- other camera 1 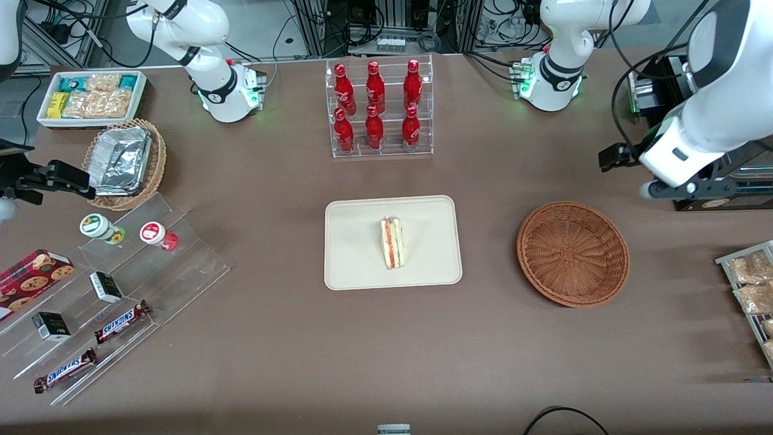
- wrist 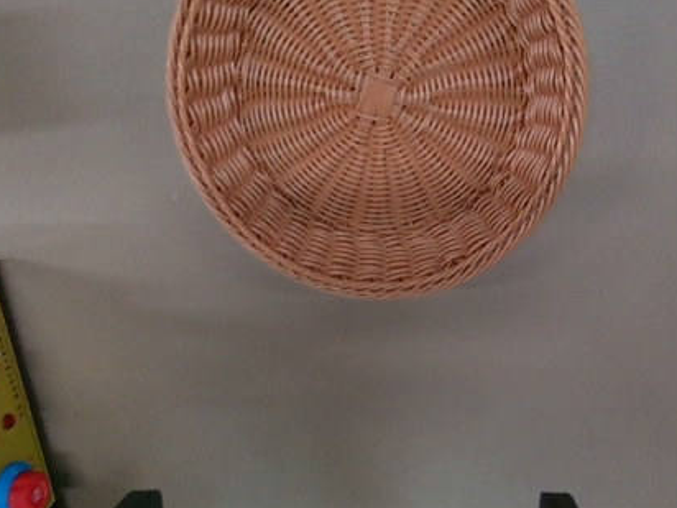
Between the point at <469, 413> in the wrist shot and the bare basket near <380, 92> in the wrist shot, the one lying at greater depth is the point at <469, 413> in the wrist shot.
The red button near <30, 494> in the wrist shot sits 23 inches from the camera.
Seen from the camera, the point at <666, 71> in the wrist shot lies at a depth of 18 inches.
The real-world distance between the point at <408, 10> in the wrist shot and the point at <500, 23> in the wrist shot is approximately 3 inches.
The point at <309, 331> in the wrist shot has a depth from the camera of 23 inches.
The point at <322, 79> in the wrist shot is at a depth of 19 inches.
